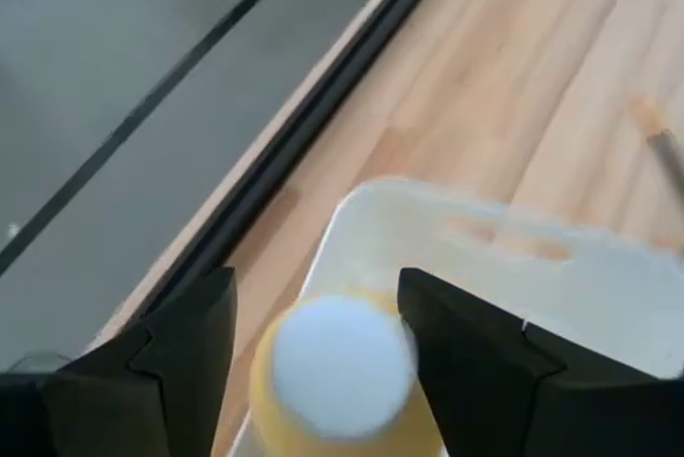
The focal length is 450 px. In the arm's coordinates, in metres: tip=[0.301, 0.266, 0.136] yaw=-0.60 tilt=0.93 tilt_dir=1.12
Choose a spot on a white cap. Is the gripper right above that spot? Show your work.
White cap: pixel (339, 361)
Where the gripper would land: (357, 398)
Gap right in the image ≈ 0.004 m
Gap up in the image ≈ -0.022 m, after correcting for the viewing angle (in raw pixels, the point is above the landing spot)
Image right, in the arm's axes = (cos(yaw), sin(yaw)) = (cos(-0.60), sin(-0.60)) = (0.825, -0.565)
Image up, in the arm's axes = (-sin(yaw), cos(yaw)) = (0.565, 0.825)
Move = gap right · image right + gap up · image up = 0.004 · (0.825, -0.565) + (-0.022) · (0.565, 0.825) = (-0.009, -0.020) m
New position = tip + move = (0.301, 0.266) + (-0.009, -0.020) = (0.292, 0.246) m
Length of the move = √((-0.009)² + (-0.020)²) = 0.022 m
Lined up (within 0.02 m)? 0.022 ≥ 0.02, so no
